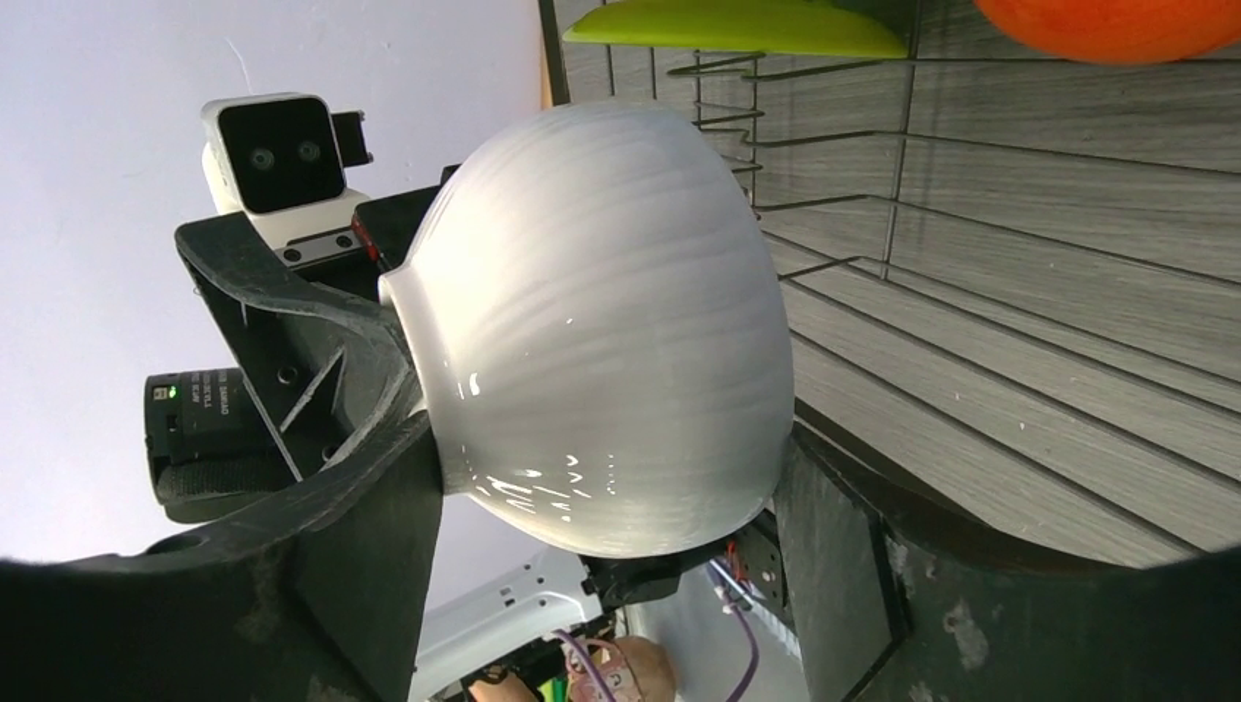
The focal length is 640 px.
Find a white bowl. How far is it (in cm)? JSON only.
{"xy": [583, 288], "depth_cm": 11.3}
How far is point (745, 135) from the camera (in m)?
0.410
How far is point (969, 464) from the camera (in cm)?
32.6
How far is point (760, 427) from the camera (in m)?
0.123
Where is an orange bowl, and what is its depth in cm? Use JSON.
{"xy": [1083, 29], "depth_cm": 17.5}
